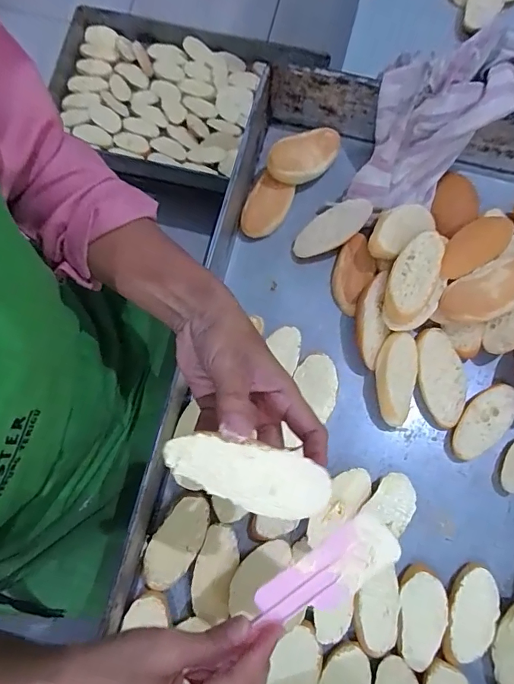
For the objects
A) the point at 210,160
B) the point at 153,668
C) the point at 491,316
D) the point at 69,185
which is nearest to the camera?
the point at 153,668

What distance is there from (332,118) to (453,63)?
12.5cm

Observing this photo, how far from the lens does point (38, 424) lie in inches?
10.38

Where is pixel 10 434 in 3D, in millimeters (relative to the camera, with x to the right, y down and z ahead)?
(-133, 54, 238)

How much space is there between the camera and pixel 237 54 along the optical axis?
121.8 centimetres

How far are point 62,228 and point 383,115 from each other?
13.13 inches

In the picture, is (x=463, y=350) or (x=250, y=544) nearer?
(x=250, y=544)

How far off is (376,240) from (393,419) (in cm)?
17.1

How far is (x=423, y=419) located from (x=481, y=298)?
0.124 meters

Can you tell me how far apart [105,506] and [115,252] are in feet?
0.848

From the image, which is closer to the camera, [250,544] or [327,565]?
[327,565]

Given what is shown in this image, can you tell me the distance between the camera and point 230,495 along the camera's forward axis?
237mm

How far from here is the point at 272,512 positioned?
0.775 feet

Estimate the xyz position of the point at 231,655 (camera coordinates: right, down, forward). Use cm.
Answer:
(-1.5, 19.3, 23.8)

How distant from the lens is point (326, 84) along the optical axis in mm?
498

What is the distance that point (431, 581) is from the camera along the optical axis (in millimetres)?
355

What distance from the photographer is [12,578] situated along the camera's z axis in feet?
1.287

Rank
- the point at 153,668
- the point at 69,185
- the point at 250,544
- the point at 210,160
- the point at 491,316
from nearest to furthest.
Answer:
the point at 153,668 < the point at 69,185 < the point at 250,544 < the point at 491,316 < the point at 210,160

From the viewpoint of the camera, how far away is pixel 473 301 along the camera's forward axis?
0.425 meters

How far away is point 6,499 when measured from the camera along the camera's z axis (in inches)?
10.09

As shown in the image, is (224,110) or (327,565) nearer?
(327,565)

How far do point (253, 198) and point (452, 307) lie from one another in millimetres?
228

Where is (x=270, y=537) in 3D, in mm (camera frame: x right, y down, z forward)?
(13, 179, 371)
